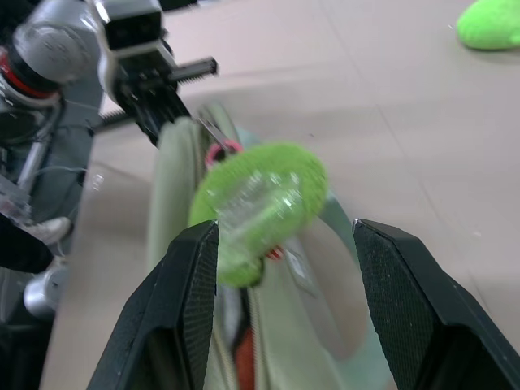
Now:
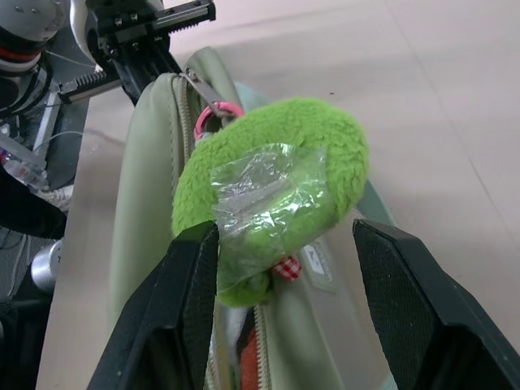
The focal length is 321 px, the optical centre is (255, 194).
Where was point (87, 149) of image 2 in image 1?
[92, 180]
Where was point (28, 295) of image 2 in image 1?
[21, 320]
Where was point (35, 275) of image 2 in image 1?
[28, 302]
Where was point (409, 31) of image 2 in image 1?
[374, 87]
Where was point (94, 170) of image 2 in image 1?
[99, 199]
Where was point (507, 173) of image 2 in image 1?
[454, 202]
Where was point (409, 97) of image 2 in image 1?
[375, 141]
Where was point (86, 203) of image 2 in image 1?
[91, 229]
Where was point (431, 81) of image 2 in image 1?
[393, 128]
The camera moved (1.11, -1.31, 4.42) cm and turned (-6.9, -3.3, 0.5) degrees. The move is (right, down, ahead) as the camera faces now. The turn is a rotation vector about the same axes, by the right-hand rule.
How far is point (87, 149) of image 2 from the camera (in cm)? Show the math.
Match in image 1: (92, 180)
Lens distortion: small
Without the rotation = (92, 180) rotated by (6.9, 3.3, -0.5) degrees = (113, 143)
Parallax in x = 113 - 87 = 26 px
Pixels from centre = 113 - 255 = -142 px
Depth = (focal length × move right - pixels from centre × move ahead) / parallax = (321 × 1.11 - (-142) × 4.42) / 26 = (356.31 - (-627.64)) / 26 = 983.95 / 26 = 37.8 cm
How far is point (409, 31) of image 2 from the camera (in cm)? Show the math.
Match in image 1: (374, 87)
Lens distortion: small
Without the rotation = (374, 87) rotated by (6.9, 3.3, -0.5) degrees = (401, 38)
Parallax in x = 401 - 409 = -8 px, too small to triangulate
Depth by eye ≈ 34.8 cm
